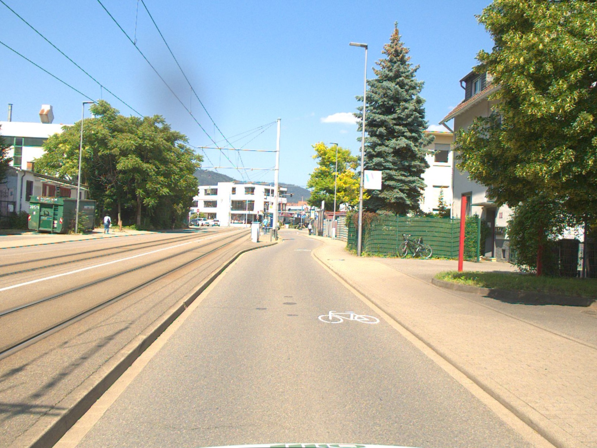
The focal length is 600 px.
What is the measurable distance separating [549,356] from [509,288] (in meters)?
6.36

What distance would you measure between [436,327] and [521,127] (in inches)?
182

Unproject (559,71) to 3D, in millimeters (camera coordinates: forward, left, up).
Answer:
(10209, -4385, 2443)

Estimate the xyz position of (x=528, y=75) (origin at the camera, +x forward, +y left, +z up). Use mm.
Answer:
(10023, -3797, 2335)

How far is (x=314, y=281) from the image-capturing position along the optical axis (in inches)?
637

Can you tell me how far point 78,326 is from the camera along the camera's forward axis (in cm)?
774

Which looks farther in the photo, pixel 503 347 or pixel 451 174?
pixel 451 174

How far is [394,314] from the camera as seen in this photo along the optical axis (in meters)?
10.2

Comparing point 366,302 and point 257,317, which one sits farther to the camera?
point 366,302

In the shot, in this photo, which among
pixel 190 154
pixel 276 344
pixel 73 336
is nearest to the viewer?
pixel 73 336

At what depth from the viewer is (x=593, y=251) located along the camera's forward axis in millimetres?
16868

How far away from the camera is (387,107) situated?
35567mm

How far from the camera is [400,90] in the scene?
3453 centimetres

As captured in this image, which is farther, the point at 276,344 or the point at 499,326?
the point at 499,326

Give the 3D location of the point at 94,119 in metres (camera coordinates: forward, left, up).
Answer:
(71.66, 24.46, 11.97)

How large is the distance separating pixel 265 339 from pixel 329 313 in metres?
2.62

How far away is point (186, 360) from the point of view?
6729 mm

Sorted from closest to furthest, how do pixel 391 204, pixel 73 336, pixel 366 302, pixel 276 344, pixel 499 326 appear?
pixel 73 336 → pixel 276 344 → pixel 499 326 → pixel 366 302 → pixel 391 204

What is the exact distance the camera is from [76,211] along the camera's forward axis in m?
43.8

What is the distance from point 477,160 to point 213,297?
6.23m

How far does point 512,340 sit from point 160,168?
57298mm

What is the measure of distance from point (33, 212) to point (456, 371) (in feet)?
135

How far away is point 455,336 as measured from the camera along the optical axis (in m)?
8.16
